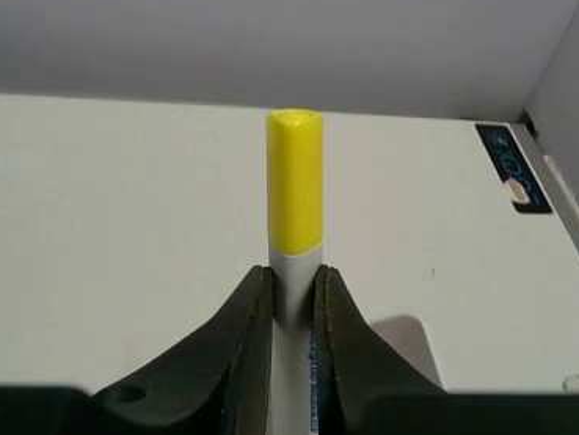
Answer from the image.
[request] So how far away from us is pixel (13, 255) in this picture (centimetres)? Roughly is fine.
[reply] Around 38 cm.
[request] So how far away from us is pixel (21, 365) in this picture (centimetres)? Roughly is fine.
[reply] Around 34 cm.
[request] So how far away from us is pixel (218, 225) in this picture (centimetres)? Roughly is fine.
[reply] Around 43 cm.
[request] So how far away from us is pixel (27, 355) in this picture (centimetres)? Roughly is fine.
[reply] Around 34 cm.
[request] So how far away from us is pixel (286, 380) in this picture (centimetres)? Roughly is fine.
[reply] Around 16 cm.
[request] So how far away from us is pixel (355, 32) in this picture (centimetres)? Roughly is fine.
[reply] Around 53 cm.
